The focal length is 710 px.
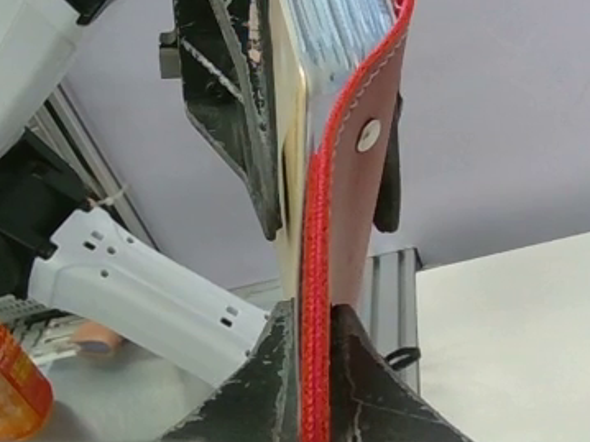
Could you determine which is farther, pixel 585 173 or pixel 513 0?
pixel 585 173

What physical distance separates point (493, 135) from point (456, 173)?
2.27 inches

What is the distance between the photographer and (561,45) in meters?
0.656

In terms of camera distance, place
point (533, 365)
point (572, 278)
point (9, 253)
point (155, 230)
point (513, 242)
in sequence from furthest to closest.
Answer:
point (155, 230)
point (513, 242)
point (572, 278)
point (533, 365)
point (9, 253)

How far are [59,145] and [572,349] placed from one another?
543 millimetres

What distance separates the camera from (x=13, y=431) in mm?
768

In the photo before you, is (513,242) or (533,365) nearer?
(533,365)

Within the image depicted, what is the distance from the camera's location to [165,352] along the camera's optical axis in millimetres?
489

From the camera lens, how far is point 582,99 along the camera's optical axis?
0.683 m

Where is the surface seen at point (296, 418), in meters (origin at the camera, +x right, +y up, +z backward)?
(0.000, -0.024, -0.086)

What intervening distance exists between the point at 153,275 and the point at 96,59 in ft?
1.071

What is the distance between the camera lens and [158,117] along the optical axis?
2.469ft

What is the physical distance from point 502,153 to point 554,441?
0.306 m

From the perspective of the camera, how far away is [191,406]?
72.7cm

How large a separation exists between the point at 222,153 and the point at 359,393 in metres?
0.136

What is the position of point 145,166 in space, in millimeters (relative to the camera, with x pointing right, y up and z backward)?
(-164, 59, -791)

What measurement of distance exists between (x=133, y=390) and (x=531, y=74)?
1.746 ft

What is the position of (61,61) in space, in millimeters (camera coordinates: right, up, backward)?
(-122, 83, -378)

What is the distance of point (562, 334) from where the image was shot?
62.3 centimetres

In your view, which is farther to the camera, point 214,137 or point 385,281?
point 385,281

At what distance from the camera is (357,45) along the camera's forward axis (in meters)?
0.123

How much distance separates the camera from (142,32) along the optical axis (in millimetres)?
700

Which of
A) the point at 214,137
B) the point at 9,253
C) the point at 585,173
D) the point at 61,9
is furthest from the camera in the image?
the point at 585,173
